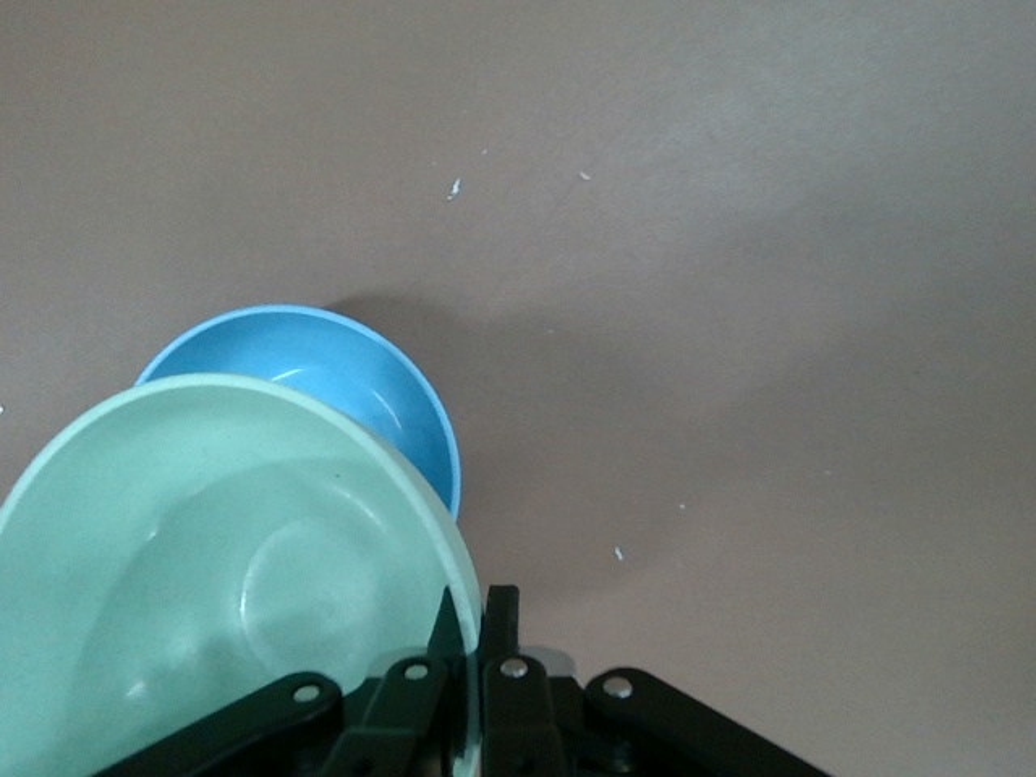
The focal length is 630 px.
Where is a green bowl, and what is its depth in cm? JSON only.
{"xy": [214, 538], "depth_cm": 18.6}
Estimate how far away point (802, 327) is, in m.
0.29
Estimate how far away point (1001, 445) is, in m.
0.30
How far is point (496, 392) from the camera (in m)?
0.30
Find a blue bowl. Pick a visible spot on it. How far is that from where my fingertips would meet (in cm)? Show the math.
Where the fingertips would meet: at (480, 619), depth ~ 16.4 cm
Blue bowl: at (318, 352), depth ~ 26.5 cm
Forward = object depth - fingertip depth = 26.5 - 16.4 = 10.1 cm
Right of the fingertips ~ -7.6 cm
Down from the fingertips ~ -7.6 cm
Total distance = sqrt(forward**2 + right**2 + down**2) = sqrt(10.1**2 + (-7.6)**2 + (-7.6)**2) = 14.7 cm
